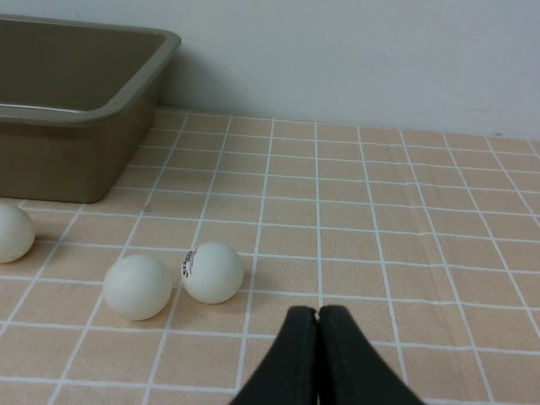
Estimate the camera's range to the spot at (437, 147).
0.548 m
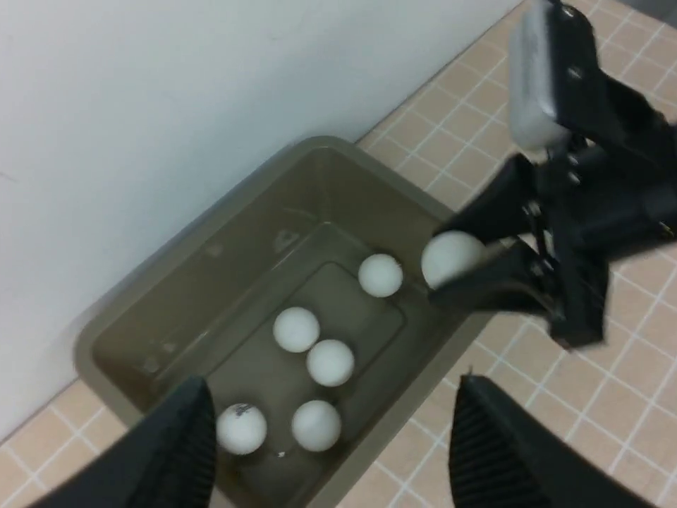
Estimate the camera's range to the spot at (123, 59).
0.383 m
